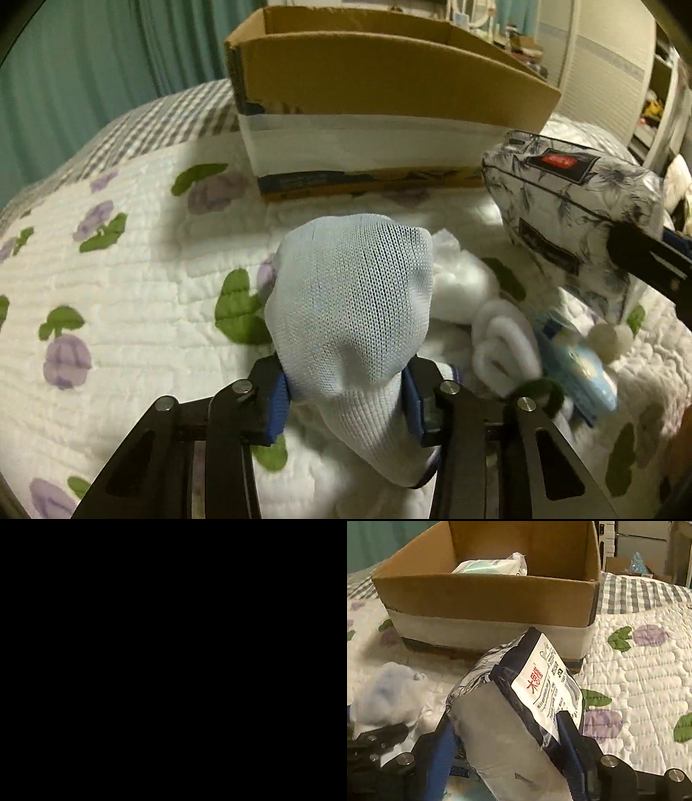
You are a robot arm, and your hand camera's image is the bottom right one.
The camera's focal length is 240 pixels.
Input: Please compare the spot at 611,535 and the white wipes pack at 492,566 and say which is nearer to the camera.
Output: white wipes pack at 492,566
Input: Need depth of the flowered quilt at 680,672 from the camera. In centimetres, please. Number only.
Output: 19.3
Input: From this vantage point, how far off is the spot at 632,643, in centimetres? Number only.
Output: 24.3
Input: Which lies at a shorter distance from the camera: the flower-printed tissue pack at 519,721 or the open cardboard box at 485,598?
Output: flower-printed tissue pack
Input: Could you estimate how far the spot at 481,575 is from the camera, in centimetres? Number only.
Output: 17.1
